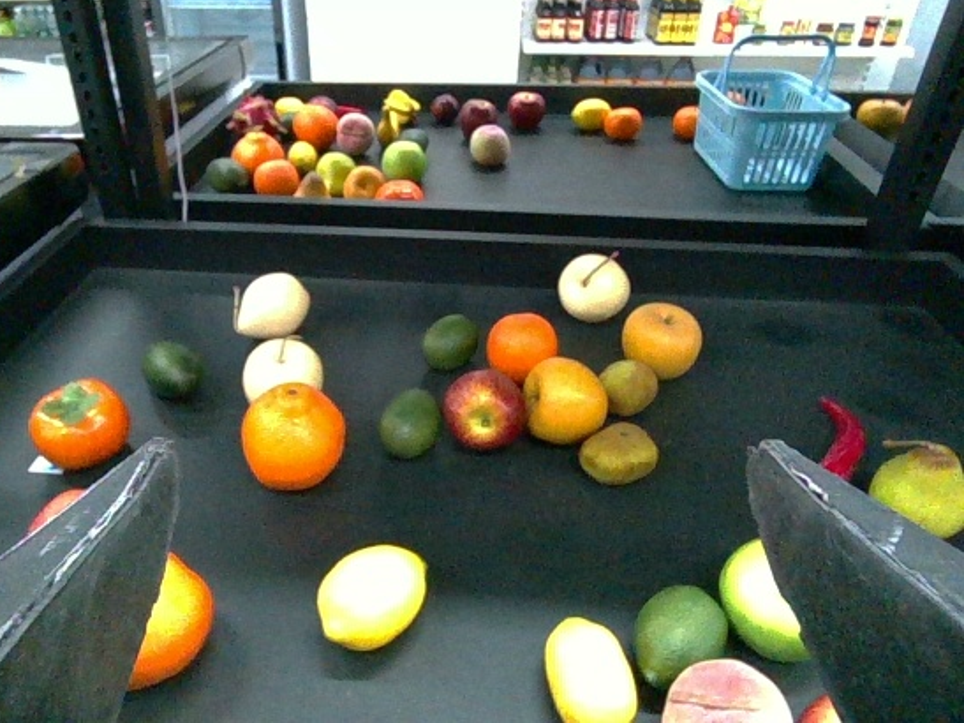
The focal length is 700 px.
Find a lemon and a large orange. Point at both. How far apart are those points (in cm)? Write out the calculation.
Lemon: at (369, 593), depth ≈ 49.7 cm
Large orange: at (291, 434), depth ≈ 61.8 cm
Difference across the image ≈ 11.7 cm
Depth difference = 61.8 − 49.7 = 12.1 cm
Straight-line distance = √(difference across the image² + depth difference²) = √(11.7² + 12.1²) = 16.8 cm
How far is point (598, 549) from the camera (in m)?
0.59
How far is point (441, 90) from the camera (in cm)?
176.7
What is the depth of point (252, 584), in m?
0.57
